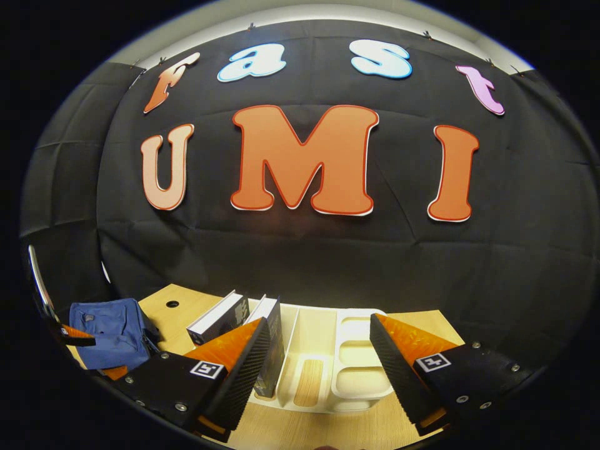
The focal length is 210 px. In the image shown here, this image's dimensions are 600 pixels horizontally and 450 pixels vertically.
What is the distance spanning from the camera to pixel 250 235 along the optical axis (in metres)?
0.503

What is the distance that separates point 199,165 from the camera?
1.526 ft

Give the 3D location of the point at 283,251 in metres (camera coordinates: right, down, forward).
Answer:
(-0.041, 0.073, 0.504)

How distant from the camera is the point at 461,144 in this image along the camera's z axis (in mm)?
347

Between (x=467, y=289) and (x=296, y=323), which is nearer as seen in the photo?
(x=296, y=323)

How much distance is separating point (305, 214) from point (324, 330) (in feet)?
0.928

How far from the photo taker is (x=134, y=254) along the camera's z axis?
2.037 feet

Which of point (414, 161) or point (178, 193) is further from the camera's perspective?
point (178, 193)

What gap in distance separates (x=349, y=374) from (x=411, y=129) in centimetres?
53.8

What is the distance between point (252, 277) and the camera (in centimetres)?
56.1

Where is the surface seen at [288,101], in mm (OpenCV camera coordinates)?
(-28, -320, 391)

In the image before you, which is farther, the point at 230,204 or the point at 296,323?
the point at 230,204

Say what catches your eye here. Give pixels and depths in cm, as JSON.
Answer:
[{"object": "white bookshelf", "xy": [347, 369], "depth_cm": 22.5}]

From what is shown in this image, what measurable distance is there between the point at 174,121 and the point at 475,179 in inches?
32.88

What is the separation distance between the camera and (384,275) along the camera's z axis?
0.486 m

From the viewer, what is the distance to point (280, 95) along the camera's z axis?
39.2 cm

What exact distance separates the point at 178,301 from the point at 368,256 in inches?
25.98

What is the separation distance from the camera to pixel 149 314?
0.481 metres
